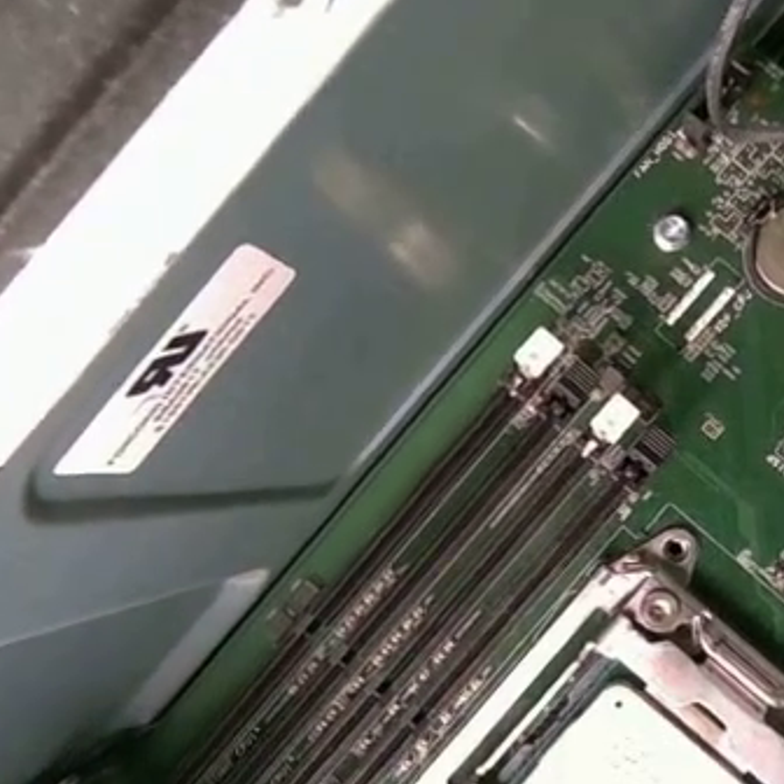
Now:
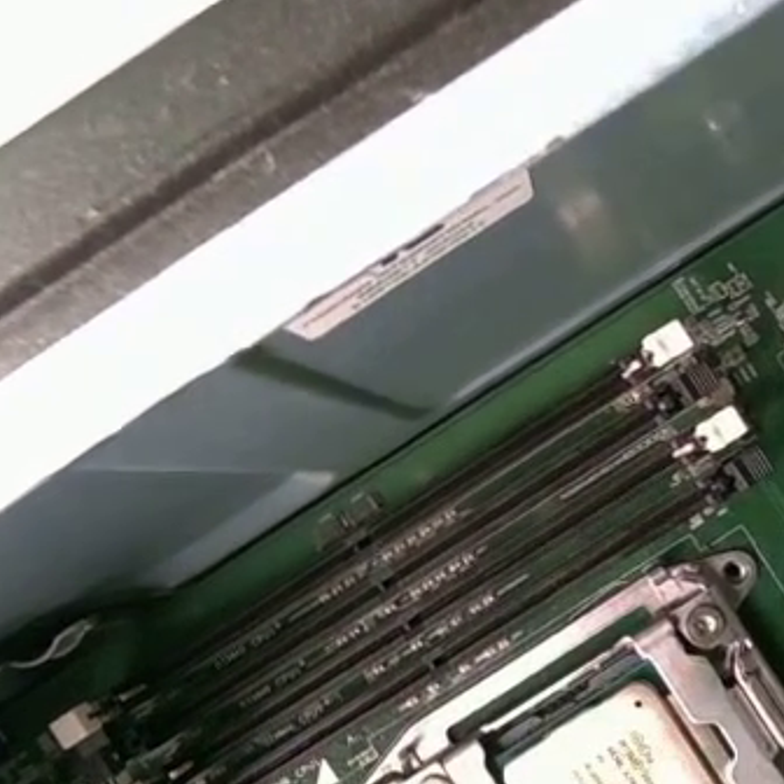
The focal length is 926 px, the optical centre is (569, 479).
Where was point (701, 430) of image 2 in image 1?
[596, 425]
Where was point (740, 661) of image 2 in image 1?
[705, 634]
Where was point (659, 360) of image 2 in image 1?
[536, 370]
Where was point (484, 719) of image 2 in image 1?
[478, 761]
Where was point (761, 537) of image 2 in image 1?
[692, 508]
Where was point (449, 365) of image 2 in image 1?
[324, 439]
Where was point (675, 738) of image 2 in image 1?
[663, 726]
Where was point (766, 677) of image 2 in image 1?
[735, 642]
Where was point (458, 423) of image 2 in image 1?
[370, 486]
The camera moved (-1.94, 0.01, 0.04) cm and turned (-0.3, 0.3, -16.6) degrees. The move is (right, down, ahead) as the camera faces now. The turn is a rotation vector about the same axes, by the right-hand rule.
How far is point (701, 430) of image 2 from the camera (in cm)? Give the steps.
Same point in image 1: (596, 425)
Lens distortion: small
Corrected for the turn = (596, 425) rotated by (0.3, -0.3, 16.6) degrees = (606, 429)
Shift in x = 606 − 701 = -95 px
Pixels from centre = 606 − 569 = 37 px
Depth = (focal length × move right − pixels from centre × move ahead) ÷ shift = (926 × (-1.94) − 37 × 0.04) ÷ (-95) = (-1796.44 − 1.48) ÷ (-95) = -1797.92 ÷ (-95) = 18.9 cm
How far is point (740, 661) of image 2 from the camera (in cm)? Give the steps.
Same point in image 1: (705, 634)
Lens distortion: small
Corrected for the turn = (705, 634) rotated by (0.3, -0.3, 16.6) degrees = (651, 661)
Shift in x = 651 − 740 = -89 px
Pixels from centre = 651 − 569 = 82 px
Depth = (focal length × move right − pixels from centre × move ahead) ÷ shift = (926 × (-1.94) − 82 × 0.04) ÷ (-89) = (-1796.44 − 3.28) ÷ (-89) = -1799.72 ÷ (-89) = 20.2 cm
